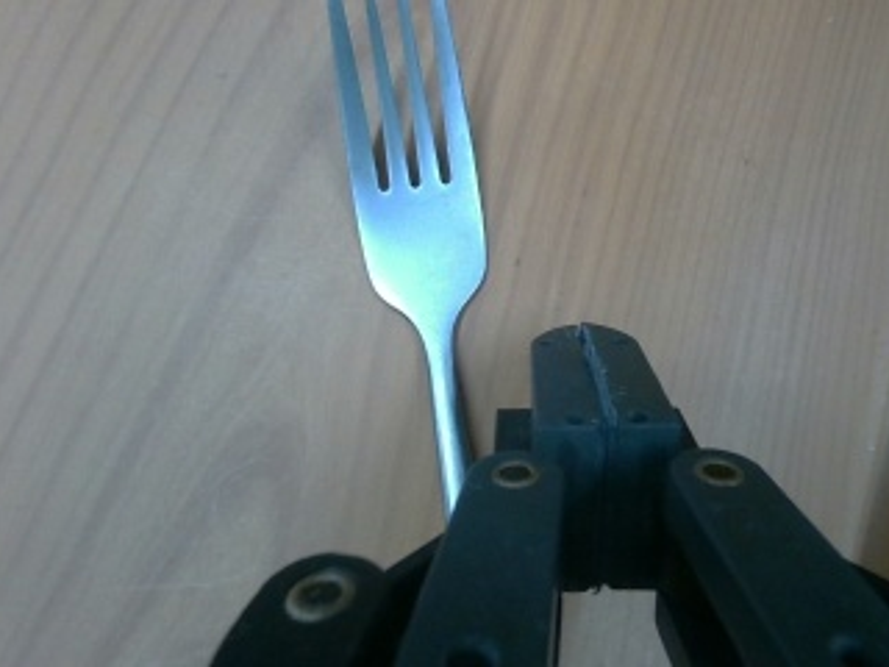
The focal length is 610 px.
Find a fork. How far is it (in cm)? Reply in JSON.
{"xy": [418, 201], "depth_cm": 11.9}
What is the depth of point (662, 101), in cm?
13.0
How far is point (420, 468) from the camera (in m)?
0.115
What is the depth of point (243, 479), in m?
0.112
